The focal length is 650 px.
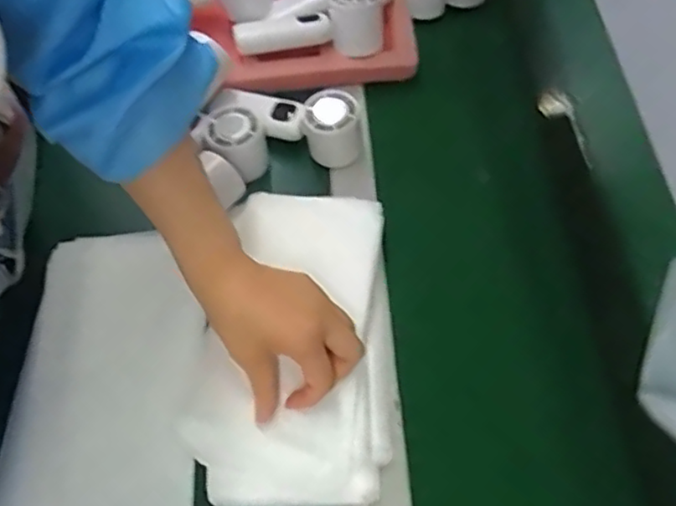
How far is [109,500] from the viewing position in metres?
0.487

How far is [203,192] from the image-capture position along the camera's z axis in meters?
0.466

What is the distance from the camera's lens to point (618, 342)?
1.830 feet

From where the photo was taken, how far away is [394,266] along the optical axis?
642 mm

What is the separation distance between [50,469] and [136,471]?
6.7 cm

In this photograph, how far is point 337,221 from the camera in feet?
1.940

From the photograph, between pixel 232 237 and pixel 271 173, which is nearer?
pixel 232 237

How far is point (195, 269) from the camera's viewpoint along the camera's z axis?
0.468m

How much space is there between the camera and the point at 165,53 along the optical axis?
0.401m

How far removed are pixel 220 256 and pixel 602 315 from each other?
0.334m

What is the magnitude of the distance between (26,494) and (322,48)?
1.590ft

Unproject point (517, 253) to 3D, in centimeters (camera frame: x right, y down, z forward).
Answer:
(16.8, -0.1, 61.9)

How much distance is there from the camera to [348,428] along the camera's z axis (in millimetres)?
502

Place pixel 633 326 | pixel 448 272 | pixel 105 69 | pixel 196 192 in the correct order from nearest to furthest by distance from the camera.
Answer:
1. pixel 105 69
2. pixel 196 192
3. pixel 633 326
4. pixel 448 272

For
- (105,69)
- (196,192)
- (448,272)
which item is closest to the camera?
(105,69)

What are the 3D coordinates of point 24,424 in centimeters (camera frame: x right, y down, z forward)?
(-25.1, 13.7, 51.8)

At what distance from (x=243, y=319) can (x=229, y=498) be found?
0.132 metres

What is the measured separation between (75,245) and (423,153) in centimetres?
35.3

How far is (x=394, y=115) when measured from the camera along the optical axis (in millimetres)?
685

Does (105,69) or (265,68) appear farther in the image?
(265,68)

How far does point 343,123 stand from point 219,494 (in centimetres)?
33.1

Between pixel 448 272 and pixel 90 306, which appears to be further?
pixel 448 272

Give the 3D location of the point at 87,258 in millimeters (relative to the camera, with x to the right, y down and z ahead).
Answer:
(-228, 5, 580)
